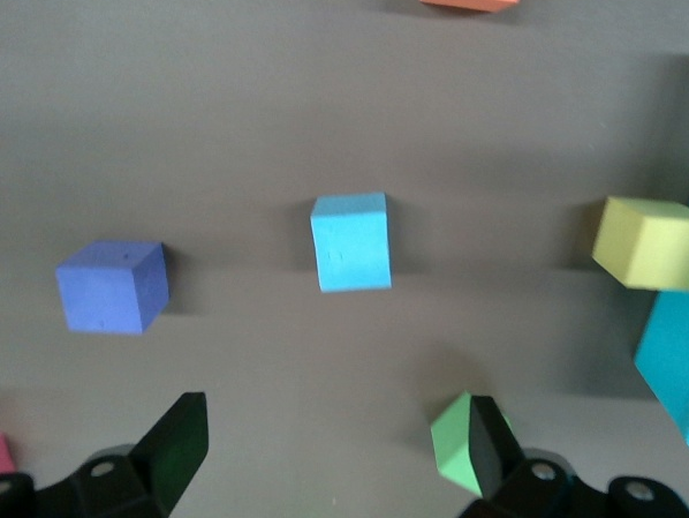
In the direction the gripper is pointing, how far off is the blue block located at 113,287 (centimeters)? 19.6 centimeters.
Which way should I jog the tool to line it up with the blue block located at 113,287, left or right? Left.
